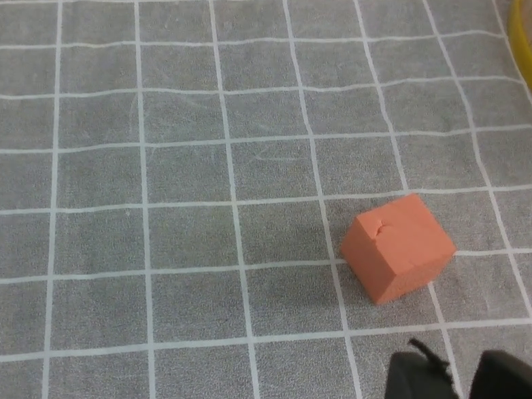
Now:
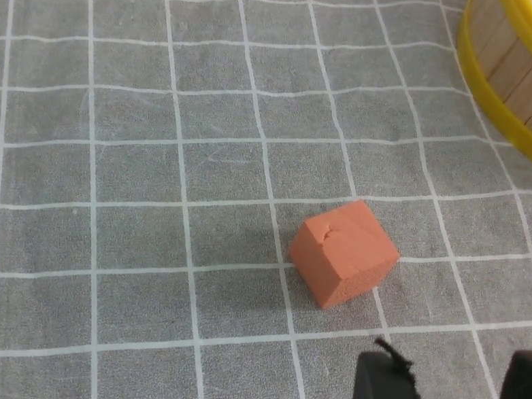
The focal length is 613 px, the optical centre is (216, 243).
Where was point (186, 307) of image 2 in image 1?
[238, 305]
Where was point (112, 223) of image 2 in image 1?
[164, 223]
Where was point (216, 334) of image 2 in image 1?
[270, 332]
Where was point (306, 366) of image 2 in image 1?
[361, 363]
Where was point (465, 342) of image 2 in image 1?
[526, 336]
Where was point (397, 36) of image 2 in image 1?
[445, 25]
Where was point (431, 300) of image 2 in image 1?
[489, 294]
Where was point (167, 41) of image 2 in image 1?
[212, 42]
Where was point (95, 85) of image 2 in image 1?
[143, 88]
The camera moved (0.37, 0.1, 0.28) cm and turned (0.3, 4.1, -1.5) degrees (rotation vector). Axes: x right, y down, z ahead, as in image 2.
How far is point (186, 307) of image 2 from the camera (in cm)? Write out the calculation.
Match in image 1: (238, 305)
Lens distortion: small
Without the rotation = (238, 305) rotated by (-0.3, -4.1, 1.5) degrees = (192, 308)
Disparity in x = 192 - 186 = 6 px, too small to triangulate
Depth by eye ≈ 30.3 cm
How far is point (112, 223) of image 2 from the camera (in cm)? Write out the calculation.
Match in image 1: (164, 223)
Lens distortion: small
Without the rotation = (164, 223) rotated by (-0.3, -4.1, 1.5) degrees = (120, 224)
Disparity in x = 120 - 112 = 8 px, too small to triangulate
Depth by eye ≈ 32.1 cm
